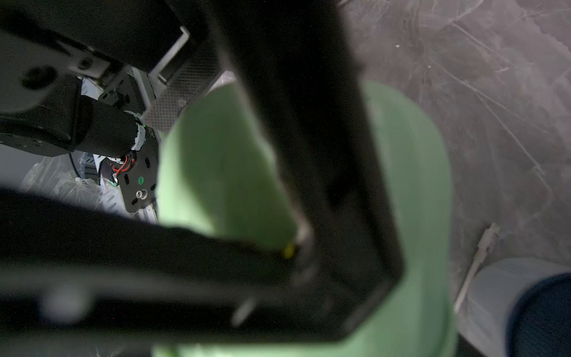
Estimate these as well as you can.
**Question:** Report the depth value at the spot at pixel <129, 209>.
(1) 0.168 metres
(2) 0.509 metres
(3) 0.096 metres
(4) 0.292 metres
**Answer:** (4)

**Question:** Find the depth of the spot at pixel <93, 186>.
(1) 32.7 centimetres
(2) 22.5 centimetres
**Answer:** (1)

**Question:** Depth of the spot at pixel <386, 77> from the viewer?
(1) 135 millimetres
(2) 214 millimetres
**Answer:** (2)

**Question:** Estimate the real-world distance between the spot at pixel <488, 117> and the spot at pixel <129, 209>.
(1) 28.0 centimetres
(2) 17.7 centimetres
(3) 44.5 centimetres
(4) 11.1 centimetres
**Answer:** (3)

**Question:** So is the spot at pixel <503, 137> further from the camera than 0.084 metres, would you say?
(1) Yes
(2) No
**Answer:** (1)

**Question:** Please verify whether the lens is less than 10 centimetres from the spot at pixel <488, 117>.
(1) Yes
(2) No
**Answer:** (2)

